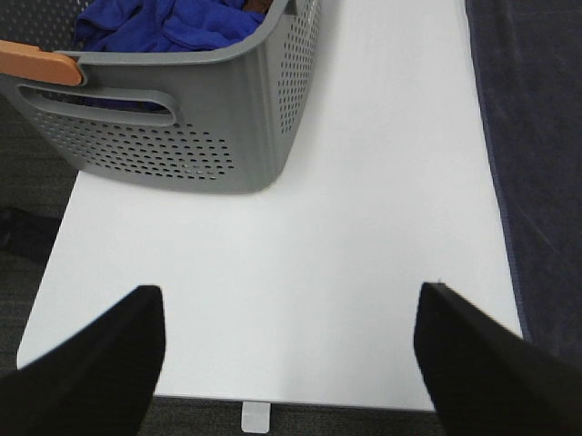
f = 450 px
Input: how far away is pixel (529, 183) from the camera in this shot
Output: 43.2 cm
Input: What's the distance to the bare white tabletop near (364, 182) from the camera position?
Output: 44.7 cm
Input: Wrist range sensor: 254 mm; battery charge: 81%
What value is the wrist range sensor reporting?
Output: 254 mm
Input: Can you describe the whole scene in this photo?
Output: A grey plastic laundry basket holding blue cloth sits at the top left of a white table. A dark cloth lies along the right side, and much of the tabletop is empty. The dark fingers of a gripper show at the bottom of the view.
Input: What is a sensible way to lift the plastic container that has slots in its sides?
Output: Hold it by its handles
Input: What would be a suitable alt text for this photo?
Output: A gripper's view of a white table with a basket of fabric and a dark cloth.
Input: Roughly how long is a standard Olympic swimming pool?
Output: An Olympic swimming pool is 50 metres long.
